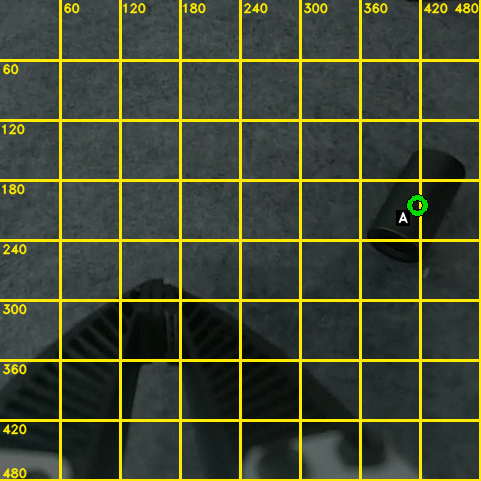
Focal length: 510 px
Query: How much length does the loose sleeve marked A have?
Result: Around 1.5 in.
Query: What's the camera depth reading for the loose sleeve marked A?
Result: Around 6.2 in.
